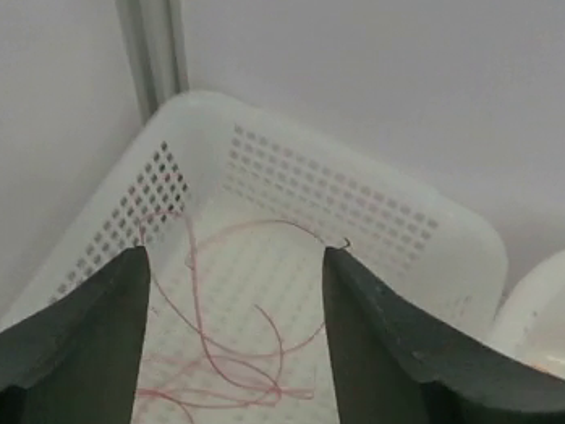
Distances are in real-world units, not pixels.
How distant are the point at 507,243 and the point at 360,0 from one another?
224 millimetres

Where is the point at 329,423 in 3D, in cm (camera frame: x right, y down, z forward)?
(3.1, 15.6, 47.6)

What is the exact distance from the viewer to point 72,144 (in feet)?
1.37

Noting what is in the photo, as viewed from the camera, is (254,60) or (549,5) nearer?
(549,5)

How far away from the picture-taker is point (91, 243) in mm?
433

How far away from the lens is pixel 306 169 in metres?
0.48

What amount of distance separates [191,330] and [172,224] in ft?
0.30

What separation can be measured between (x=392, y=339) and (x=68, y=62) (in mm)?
331

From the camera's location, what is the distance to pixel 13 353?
3.29 inches

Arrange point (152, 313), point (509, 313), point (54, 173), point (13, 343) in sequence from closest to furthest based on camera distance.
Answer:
1. point (13, 343)
2. point (509, 313)
3. point (54, 173)
4. point (152, 313)

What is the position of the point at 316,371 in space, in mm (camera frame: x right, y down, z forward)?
(22, 122, 493)

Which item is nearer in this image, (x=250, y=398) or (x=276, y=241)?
(x=250, y=398)

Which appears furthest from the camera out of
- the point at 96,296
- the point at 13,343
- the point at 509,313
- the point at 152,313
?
the point at 152,313

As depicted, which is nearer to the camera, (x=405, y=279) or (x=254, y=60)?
(x=254, y=60)

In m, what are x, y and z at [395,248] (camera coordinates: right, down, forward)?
(0.084, 0.028, 0.503)

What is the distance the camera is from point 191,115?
0.48m

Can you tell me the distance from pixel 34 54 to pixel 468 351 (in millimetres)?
316

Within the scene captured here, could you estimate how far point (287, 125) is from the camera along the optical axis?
47.0cm

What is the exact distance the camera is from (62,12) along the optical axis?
34.3 centimetres

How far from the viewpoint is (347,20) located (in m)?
0.36

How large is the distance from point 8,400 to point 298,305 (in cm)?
45.7

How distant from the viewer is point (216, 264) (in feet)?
1.72

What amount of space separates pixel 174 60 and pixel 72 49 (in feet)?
0.33
